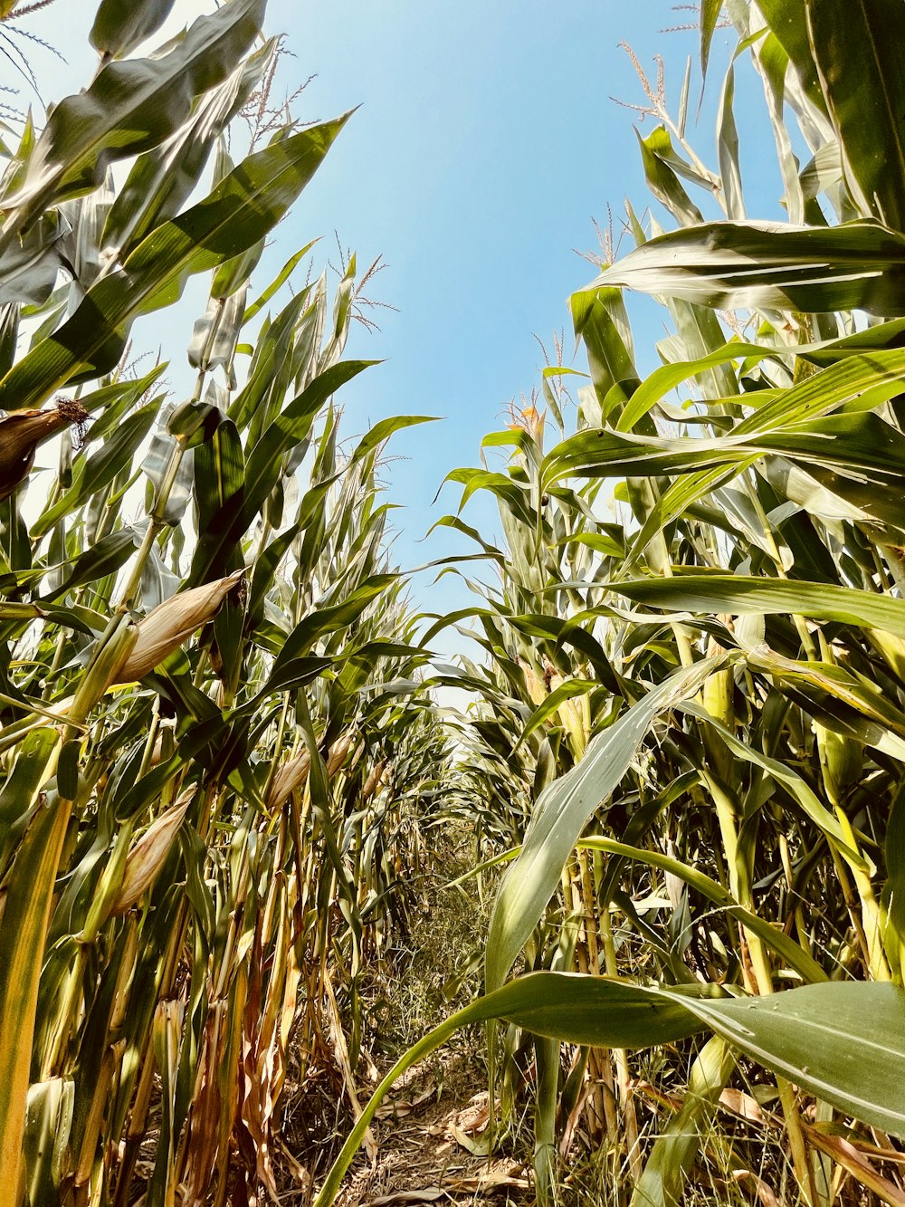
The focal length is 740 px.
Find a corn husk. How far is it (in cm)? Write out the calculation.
Pixel: (173, 626)
Edge pixels: (111, 682), (242, 569)
Span in pixels = √((242 - 111)² + (682 - 569)²) = 173 px
Real span ≈ 25.4 cm
Distance from the camera = focal length × real span / span in pixels = 740 × 25.4 / 173 = 108.6 cm
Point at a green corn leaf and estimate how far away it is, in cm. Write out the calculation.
Pixel: (572, 819)
Edge pixels: (485, 978), (709, 659)
Span in pixels = √((709 - 485)² + (978 - 659)²) = 390 px
Real span ≈ 44.5 cm
Distance from the camera = focal length × real span / span in pixels = 740 × 44.5 / 390 = 84.4 cm
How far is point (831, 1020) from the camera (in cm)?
77.0
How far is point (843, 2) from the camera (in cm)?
80.6
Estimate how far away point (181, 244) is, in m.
1.061
